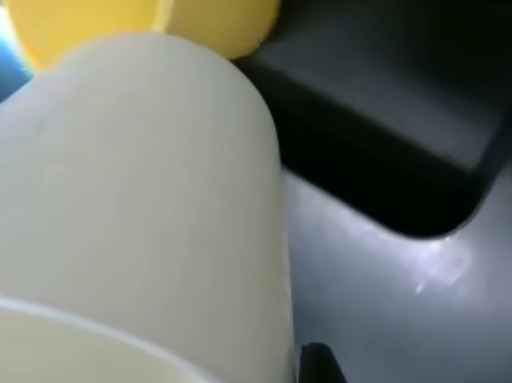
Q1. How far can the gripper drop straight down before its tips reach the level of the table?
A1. about 0.140 metres

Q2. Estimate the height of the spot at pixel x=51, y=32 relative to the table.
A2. about 0.076 metres

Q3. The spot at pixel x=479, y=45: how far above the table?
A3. about 0.000 metres

